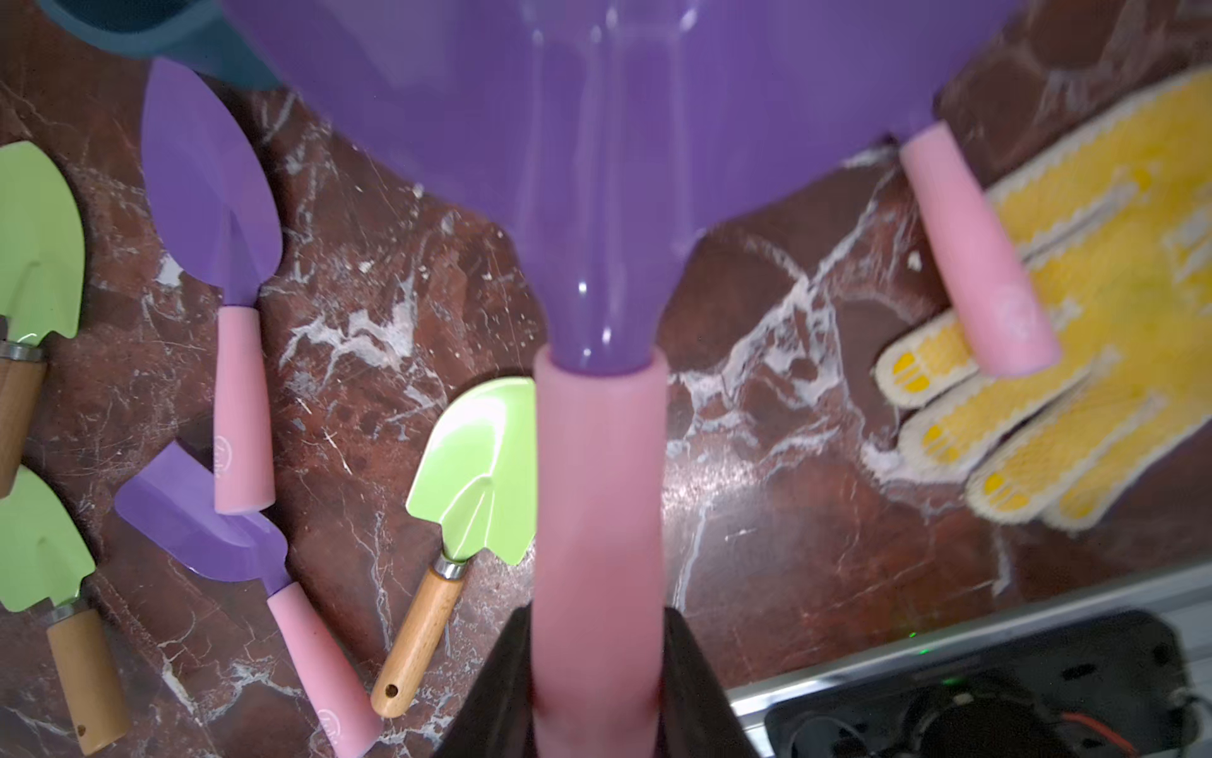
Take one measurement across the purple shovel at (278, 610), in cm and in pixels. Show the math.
True span ≈ 19.7 cm
Opposite edges: (147, 465), (381, 725)
Apparent span = √((381 - 147)² + (725 - 465)²) = 350 px
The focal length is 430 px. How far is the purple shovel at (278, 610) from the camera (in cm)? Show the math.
Distance = focal length × true span / apparent span = 430 × 19.7 / 350 = 24.2 cm
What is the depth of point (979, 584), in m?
0.222
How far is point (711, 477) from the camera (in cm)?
22.9
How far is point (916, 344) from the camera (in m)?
0.200
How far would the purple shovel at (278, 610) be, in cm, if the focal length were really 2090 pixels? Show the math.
Distance = focal length × true span / apparent span = 2090 × 19.7 / 350 = 117.6 cm
